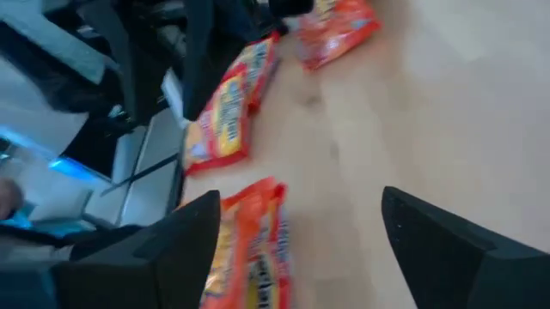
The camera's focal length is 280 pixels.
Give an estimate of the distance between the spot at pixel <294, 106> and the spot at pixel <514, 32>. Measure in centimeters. It comes to 22.4 centimeters.
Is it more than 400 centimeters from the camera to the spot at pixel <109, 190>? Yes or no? No
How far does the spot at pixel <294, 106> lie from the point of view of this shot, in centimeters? Somewhere near 36.0 centimeters.
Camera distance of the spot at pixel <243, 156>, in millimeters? Approximately 357 millimeters.
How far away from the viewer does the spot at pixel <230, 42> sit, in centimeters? Its depth is about 18.2 centimeters.
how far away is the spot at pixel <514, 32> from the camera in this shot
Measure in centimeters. About 24.5 centimeters.
